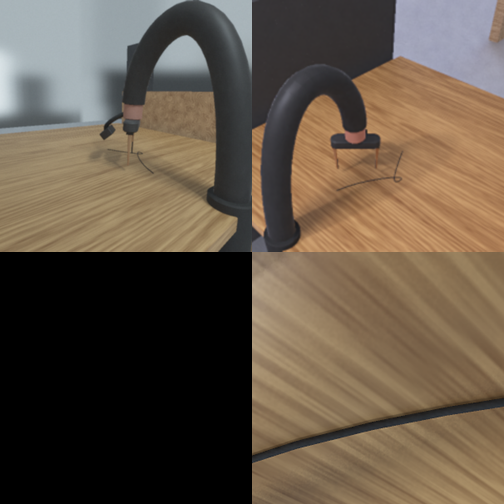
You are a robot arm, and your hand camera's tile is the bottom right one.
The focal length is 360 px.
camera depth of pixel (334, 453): 6 inches.
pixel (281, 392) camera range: 5 inches.
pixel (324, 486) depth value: 6 inches.
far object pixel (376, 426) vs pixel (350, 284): Pixel (376, 426).
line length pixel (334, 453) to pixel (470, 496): 3 inches.
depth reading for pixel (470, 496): 7 inches.
